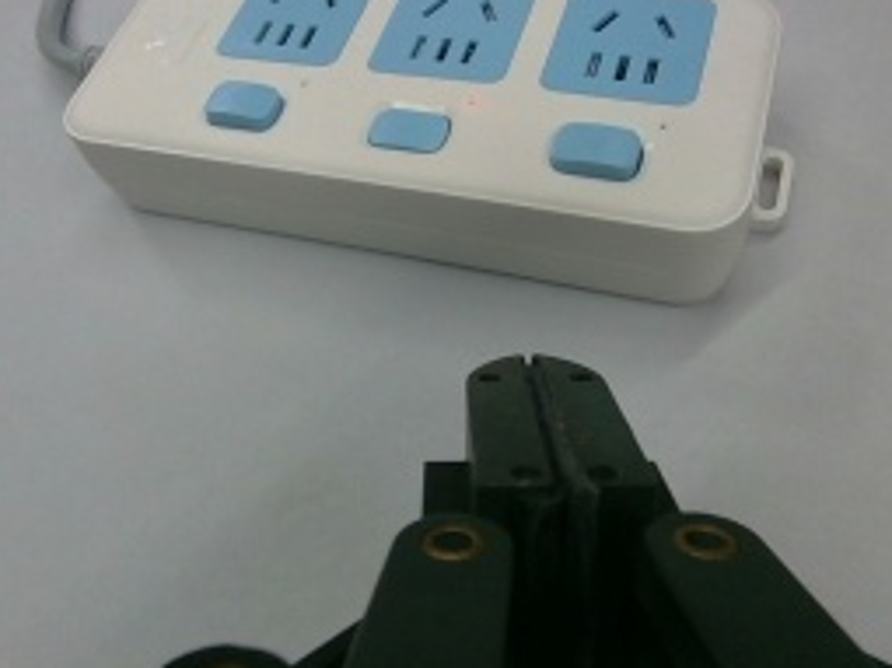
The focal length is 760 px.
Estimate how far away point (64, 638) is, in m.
0.159
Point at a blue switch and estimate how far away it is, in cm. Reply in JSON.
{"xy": [599, 152], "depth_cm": 15.6}
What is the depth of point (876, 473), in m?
0.151
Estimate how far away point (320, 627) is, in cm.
15.2
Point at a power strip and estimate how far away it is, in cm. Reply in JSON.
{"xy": [435, 110], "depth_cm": 17.2}
